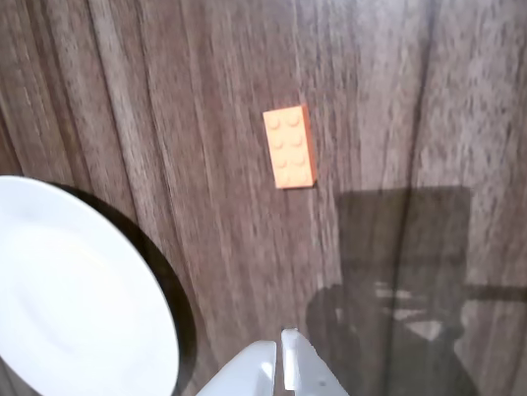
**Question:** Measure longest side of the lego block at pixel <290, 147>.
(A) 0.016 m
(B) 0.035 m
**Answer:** B

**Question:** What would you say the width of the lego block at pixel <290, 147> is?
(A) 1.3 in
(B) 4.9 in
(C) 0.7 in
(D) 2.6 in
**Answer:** C

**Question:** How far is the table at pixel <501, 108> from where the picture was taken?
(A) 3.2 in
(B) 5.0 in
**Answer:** B

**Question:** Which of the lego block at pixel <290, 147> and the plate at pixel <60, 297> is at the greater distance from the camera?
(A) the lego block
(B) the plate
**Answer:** B

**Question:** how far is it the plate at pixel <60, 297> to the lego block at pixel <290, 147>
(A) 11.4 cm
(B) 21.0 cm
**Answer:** B

